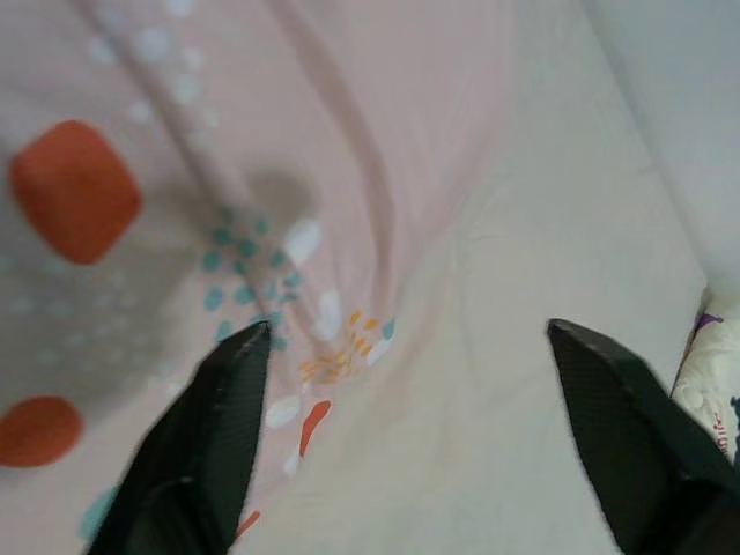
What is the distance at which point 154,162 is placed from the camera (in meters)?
0.16

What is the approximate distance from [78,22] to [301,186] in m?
0.09

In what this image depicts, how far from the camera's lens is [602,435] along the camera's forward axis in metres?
0.09

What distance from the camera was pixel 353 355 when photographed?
0.25 meters

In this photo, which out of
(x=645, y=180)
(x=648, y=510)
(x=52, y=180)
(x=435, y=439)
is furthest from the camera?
(x=645, y=180)

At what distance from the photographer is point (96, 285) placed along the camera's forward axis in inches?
5.96

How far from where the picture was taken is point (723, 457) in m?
0.07

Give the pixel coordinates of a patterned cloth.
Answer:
(711, 377)

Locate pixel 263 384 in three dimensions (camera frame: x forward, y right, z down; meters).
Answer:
(0.106, -0.024, 0.025)

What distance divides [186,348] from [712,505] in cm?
15.8

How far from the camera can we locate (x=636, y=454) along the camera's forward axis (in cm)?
7.7

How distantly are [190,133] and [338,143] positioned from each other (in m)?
0.07

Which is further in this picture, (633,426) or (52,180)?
(52,180)

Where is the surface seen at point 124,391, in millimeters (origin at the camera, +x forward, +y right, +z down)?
(157, -83, 40)

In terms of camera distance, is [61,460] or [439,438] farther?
[439,438]

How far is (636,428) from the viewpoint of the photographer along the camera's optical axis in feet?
0.25

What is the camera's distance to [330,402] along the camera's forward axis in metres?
0.25
